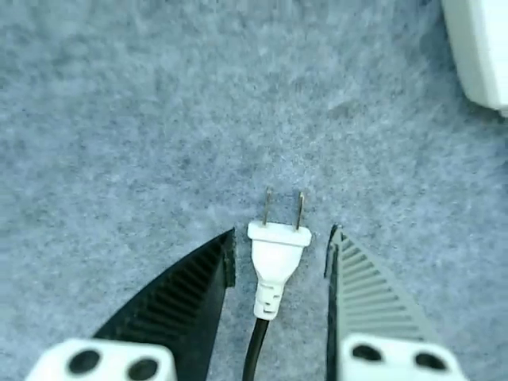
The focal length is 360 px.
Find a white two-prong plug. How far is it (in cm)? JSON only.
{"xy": [279, 244], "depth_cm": 13.5}
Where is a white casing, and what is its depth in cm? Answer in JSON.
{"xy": [477, 23], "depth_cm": 10.0}
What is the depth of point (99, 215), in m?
0.14
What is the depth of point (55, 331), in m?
0.16
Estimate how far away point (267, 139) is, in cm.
13.1
